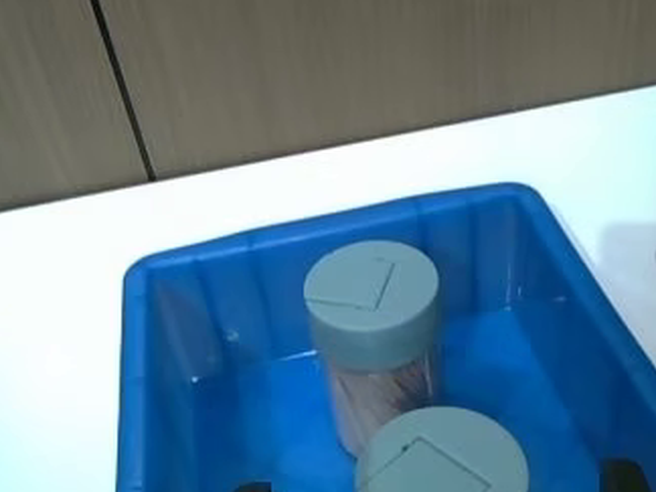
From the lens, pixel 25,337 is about 41 cm away.
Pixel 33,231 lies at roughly 48 cm from the camera.
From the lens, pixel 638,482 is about 16 cm away.
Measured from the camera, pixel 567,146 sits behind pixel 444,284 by 14 cm.
